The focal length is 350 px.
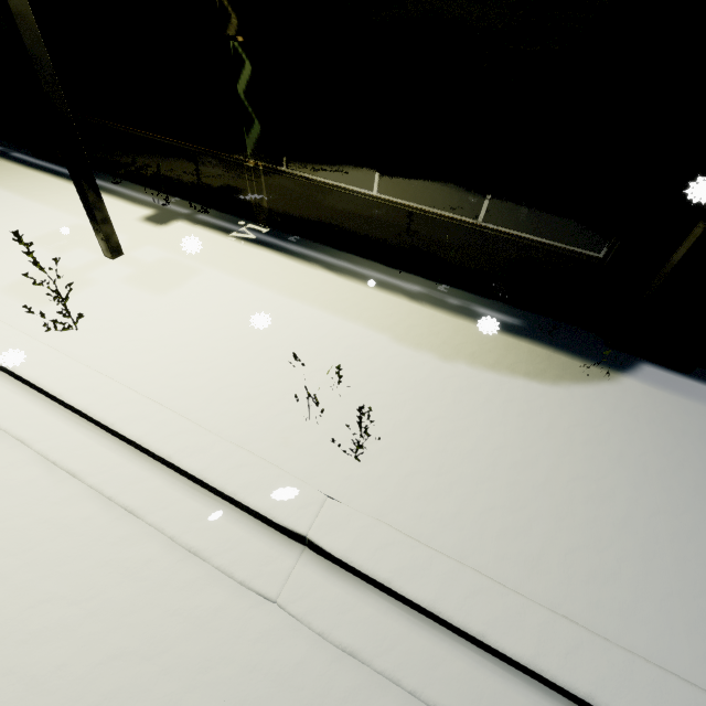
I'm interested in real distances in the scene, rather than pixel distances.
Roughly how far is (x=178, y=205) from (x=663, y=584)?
782 centimetres

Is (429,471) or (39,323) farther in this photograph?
(39,323)

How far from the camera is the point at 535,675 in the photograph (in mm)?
2199

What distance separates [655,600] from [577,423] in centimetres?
150

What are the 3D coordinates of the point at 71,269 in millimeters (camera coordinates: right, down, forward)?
(-3668, -1084, 4594)

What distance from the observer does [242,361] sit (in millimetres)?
3719

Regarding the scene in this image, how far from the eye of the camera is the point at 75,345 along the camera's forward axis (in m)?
3.64

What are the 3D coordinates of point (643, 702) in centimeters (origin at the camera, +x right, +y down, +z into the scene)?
(168, 202, 204)

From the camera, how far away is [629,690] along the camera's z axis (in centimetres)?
209

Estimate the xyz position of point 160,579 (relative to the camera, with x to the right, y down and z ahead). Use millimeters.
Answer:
(-1361, 1603, 2496)

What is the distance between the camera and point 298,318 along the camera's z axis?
4.34 meters

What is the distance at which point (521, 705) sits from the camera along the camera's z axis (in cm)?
215

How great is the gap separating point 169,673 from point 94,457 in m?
1.74

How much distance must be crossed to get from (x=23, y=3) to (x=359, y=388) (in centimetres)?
469

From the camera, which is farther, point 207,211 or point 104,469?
point 207,211

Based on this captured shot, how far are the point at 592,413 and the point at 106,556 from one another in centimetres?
452

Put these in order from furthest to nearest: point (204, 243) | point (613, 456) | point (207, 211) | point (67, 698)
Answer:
point (207, 211) > point (204, 243) > point (613, 456) > point (67, 698)

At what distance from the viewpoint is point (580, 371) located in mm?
4141

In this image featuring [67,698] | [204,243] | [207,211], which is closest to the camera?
[67,698]

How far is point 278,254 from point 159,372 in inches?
104

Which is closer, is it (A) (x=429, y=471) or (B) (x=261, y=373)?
(A) (x=429, y=471)

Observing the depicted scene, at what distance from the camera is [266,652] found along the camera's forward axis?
7.48 feet

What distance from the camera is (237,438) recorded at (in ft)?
10.0
